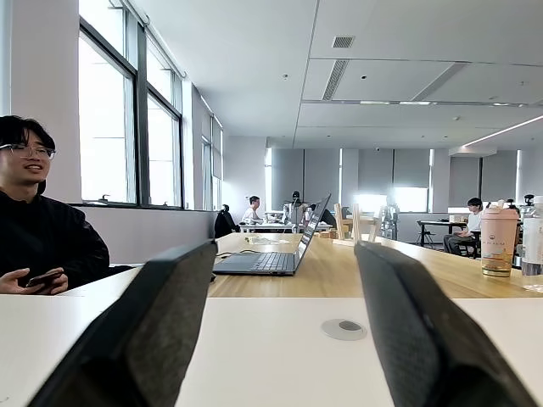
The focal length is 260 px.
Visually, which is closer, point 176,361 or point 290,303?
point 176,361

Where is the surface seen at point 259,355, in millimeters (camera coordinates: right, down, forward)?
(-20, 136, 262)

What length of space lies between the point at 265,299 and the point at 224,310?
0.240 ft

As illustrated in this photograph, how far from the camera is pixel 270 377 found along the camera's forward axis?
229 mm

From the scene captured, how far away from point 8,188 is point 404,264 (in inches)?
48.38

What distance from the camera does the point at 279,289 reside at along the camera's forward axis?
1.665ft

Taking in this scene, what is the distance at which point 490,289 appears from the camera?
0.530m

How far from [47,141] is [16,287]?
536 millimetres

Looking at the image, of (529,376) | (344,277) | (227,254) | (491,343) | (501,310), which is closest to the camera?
(491,343)

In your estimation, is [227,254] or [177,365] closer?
[177,365]

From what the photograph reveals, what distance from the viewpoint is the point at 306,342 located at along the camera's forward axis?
0.285 meters

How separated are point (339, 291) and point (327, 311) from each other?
13.1 centimetres

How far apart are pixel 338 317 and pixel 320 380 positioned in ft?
0.449

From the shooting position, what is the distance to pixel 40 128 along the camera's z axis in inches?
35.05

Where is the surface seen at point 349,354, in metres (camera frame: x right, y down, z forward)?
(0.073, 0.137, 0.265)

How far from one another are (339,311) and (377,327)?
1.040 ft

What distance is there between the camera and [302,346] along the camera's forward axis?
0.279 m

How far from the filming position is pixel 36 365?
23.7cm

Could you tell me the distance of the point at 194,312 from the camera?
8.1cm

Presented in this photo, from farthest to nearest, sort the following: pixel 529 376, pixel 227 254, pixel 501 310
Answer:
1. pixel 227 254
2. pixel 501 310
3. pixel 529 376

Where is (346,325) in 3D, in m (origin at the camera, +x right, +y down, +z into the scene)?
(0.087, 0.132, 0.330)

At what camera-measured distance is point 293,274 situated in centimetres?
61.2

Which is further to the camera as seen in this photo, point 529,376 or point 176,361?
point 529,376
